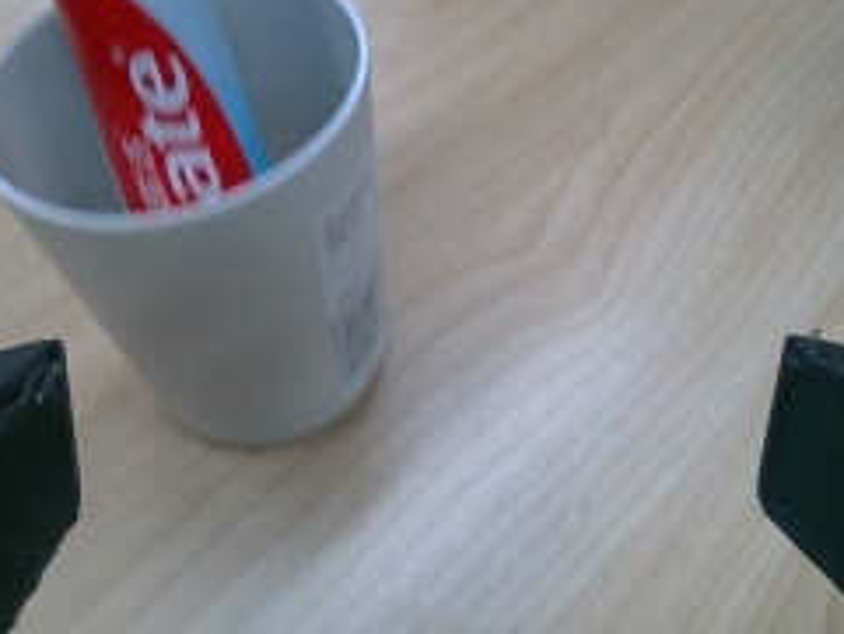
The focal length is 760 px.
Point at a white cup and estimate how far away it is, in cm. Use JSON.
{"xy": [229, 288], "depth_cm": 14.4}
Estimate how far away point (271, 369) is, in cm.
17.4
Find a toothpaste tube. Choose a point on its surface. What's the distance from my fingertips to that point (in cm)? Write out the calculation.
Where the fingertips would meet: pixel (401, 376), depth: about 11.4 cm
Toothpaste tube: pixel (180, 127), depth: about 13.7 cm
Forward = object depth - fingertip depth = 13.7 - 11.4 = 2.3 cm
Right of the fingertips: about -3.8 cm
Down from the fingertips: about -4.3 cm
Straight-line distance = sqrt(forward^2 + right^2 + down^2) = sqrt(2.3^2 + (-3.8)^2 + (-4.3)^2) = 6.2 cm
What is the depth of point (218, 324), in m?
0.154
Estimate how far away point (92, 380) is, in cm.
22.5
